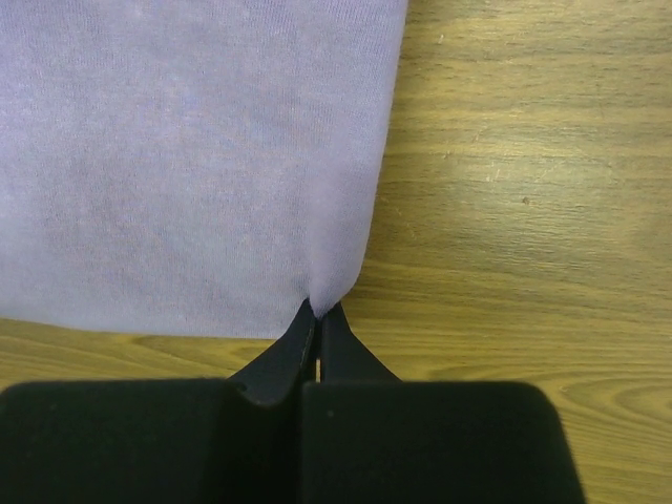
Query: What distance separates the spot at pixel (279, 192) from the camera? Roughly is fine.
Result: 13 centimetres.
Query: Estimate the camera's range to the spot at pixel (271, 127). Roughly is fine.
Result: 12 centimetres.
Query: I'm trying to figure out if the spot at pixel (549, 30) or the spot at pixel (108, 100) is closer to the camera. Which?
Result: The spot at pixel (549, 30).
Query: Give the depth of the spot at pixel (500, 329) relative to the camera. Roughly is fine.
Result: 15 centimetres.
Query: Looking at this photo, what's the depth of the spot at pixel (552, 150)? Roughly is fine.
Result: 12 centimetres.
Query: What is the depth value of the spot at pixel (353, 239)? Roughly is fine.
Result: 13 centimetres.
